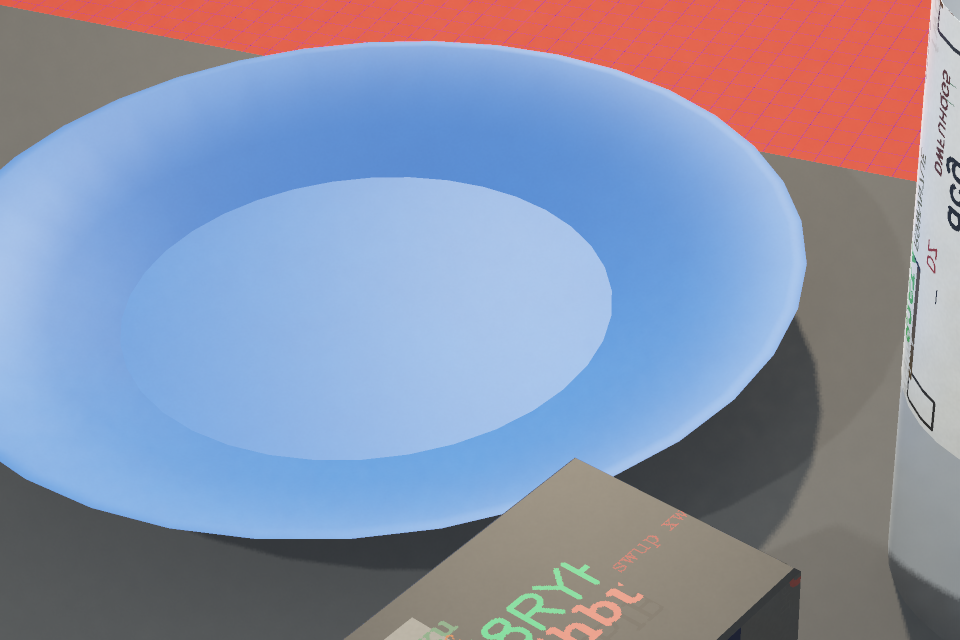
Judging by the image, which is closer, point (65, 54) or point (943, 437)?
point (943, 437)

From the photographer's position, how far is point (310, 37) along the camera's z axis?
2.370m

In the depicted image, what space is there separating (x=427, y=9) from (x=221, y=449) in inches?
80.64

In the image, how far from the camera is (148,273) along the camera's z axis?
0.457 metres

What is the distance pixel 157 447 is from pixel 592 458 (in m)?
0.086

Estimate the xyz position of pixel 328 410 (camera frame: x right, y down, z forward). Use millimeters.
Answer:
(-30, 18, 413)

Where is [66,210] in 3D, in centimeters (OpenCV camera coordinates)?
(-9.3, -2.5, 46.4)

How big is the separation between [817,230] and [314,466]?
137 mm

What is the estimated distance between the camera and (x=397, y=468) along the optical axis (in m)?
0.391

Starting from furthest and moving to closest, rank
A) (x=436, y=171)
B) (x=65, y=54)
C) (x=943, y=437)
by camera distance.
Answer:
(x=65, y=54)
(x=436, y=171)
(x=943, y=437)

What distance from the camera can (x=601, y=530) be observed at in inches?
12.77

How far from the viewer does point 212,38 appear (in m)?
2.381

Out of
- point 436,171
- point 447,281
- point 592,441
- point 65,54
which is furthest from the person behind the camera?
point 65,54

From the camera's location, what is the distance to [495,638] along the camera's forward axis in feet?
1.003

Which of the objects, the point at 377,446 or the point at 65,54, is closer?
the point at 377,446

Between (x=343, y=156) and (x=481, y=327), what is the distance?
7.6cm

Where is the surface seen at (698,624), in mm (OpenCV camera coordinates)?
(33, 45, 306)

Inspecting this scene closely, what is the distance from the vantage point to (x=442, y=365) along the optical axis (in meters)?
0.423

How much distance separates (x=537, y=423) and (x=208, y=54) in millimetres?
194

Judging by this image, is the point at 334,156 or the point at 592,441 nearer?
the point at 592,441

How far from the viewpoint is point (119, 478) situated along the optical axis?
0.380 metres

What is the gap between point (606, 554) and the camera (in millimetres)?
320

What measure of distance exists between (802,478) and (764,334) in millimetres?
29
